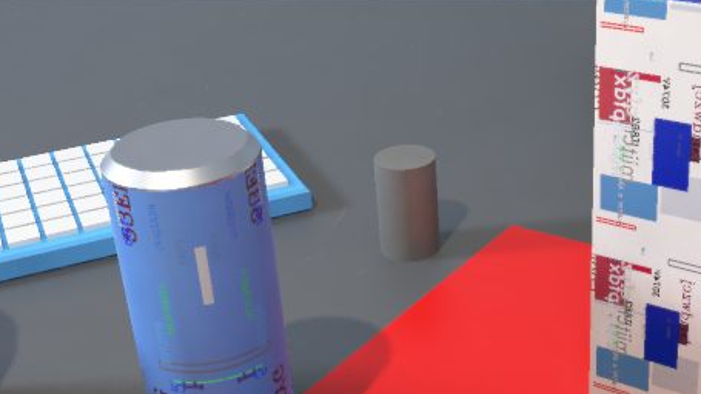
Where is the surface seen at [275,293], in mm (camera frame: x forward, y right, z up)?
(407, -26, -34)

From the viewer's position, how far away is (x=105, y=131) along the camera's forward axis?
775 millimetres

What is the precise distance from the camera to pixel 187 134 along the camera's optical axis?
396mm

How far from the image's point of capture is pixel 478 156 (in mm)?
692

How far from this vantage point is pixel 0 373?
521mm

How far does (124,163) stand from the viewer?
37.8cm

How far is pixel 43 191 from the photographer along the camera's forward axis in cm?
65.6

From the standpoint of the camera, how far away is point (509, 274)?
0.561 metres

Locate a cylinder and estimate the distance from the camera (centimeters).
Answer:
(407, 202), 56.7 centimeters

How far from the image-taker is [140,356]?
16.16 inches

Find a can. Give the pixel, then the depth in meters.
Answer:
(205, 303), 0.386 meters
